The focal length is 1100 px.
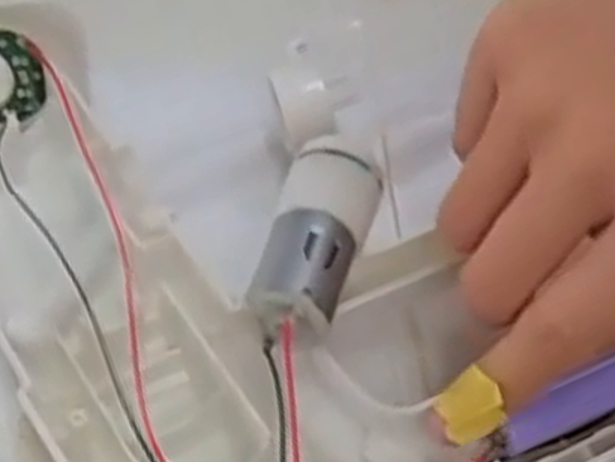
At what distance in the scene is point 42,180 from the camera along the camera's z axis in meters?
0.36

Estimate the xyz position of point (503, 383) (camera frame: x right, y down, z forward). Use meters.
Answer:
(0.048, 0.037, 0.267)

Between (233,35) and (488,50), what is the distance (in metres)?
0.18

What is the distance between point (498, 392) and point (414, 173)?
0.402ft

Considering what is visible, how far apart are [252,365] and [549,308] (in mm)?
90

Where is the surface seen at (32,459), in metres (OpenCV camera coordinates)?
(-0.075, 0.062, 0.296)

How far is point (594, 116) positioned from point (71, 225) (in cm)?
17.2

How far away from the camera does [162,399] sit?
12.29 inches

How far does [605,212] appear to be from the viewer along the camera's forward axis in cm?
24.8

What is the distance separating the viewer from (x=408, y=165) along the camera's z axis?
0.38 m

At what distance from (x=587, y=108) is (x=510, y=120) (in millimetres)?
20

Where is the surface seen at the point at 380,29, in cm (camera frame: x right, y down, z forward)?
(2.7, -7.6, 42.3)

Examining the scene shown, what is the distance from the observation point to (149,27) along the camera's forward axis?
42.4 cm

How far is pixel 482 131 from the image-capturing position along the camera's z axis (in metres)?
0.27

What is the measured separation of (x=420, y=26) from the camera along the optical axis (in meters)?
0.42

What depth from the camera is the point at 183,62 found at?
0.41m

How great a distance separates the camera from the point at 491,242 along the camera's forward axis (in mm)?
266
